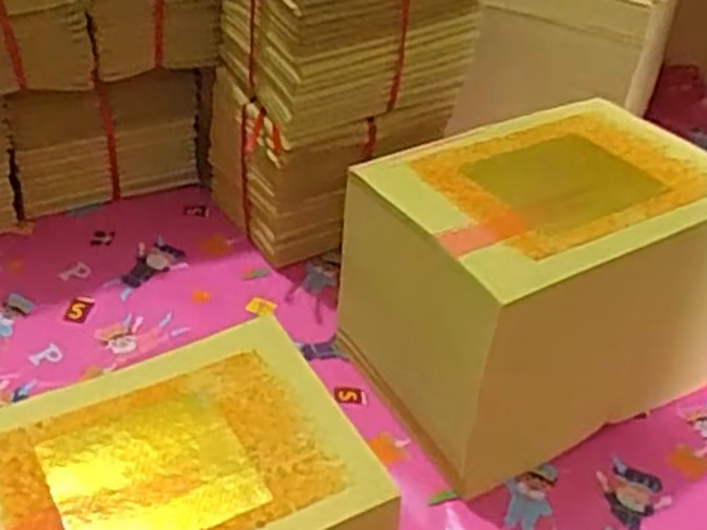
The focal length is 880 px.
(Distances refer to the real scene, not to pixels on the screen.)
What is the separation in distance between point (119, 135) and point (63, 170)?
0.187ft

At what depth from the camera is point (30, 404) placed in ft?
1.690

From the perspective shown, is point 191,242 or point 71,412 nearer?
point 71,412

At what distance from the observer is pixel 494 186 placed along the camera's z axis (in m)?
0.566

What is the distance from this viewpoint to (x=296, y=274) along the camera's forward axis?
0.737 metres

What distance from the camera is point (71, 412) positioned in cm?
51.7

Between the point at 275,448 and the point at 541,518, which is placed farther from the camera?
the point at 541,518

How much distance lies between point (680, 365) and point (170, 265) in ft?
1.281

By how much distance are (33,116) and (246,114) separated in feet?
0.576

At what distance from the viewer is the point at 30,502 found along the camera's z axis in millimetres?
467

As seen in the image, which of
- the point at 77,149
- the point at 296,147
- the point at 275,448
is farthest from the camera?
the point at 77,149

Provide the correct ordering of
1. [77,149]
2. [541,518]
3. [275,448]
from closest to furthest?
1. [275,448]
2. [541,518]
3. [77,149]

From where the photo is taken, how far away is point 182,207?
0.780 m

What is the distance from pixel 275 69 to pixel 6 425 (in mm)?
306

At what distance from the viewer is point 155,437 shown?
1.671ft

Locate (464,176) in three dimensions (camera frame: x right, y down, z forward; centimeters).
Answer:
(7.1, -5.7, 57.7)

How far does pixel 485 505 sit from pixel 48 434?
276mm

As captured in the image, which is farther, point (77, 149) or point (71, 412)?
point (77, 149)

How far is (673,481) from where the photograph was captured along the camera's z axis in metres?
0.599

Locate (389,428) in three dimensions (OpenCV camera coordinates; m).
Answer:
(0.024, 0.111, 0.606)

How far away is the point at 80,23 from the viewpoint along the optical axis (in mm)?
619

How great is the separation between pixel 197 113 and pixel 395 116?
178mm

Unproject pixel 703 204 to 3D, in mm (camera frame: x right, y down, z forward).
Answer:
(214, -37, 561)
